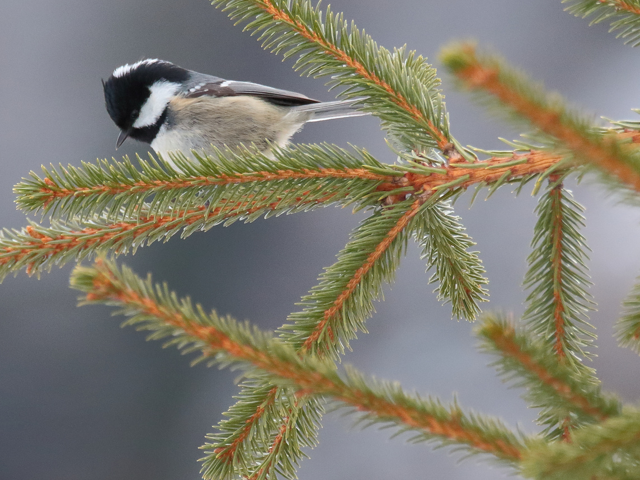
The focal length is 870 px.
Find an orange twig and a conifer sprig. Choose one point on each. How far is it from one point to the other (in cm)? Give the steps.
Orange twig: pixel (298, 370), depth ~ 30.0 cm
Conifer sprig: pixel (290, 363), depth ~ 30.0 cm
Difference across the image ~ 0.4 cm
Depth difference = 30.0 - 30.0 = 0.0 cm
Distance = sqrt(difference across the image**2 + depth difference**2) = sqrt(0.4**2 + 0.0**2) = 0.4 cm
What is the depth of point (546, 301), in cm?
38.4
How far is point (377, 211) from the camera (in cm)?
39.1
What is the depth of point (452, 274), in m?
0.411
